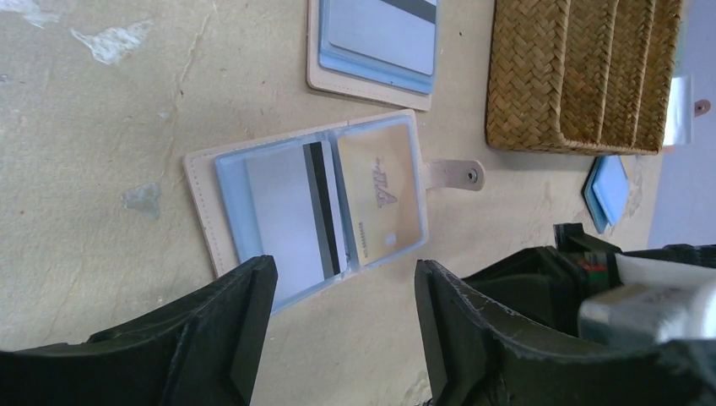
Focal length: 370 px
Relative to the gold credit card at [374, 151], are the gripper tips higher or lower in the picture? Lower.
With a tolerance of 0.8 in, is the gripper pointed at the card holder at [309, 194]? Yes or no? No.
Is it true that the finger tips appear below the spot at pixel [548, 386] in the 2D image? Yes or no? No.
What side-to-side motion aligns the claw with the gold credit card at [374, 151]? Right: 0.6 in.
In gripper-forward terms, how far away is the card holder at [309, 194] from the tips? 2.8 in.
